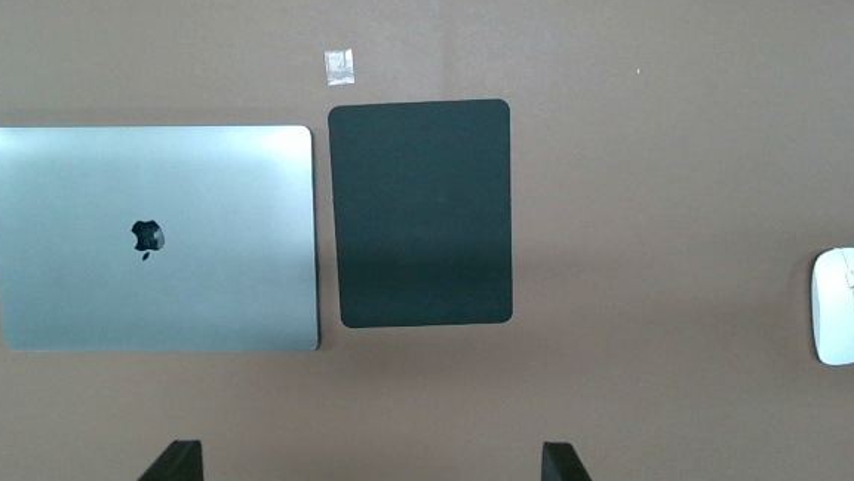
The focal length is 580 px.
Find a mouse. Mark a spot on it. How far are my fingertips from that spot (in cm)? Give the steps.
Where the fingertips would meet: pixel (373, 455), depth ≈ 16.4 cm
Mouse: pixel (844, 306), depth ≈ 51.8 cm
Forward = object depth − fingertip depth = 51.8 − 16.4 = 35.4 cm
Right of the fingertips ≈ 40.7 cm
Down from the fingertips ≈ 0.0 cm
Straight-line distance = √(forward² + right² + down²) = √(35.4² + 40.7² + 0.0²) = 53.9 cm
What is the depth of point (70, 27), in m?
0.506
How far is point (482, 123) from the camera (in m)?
0.515
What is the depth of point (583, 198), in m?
0.525
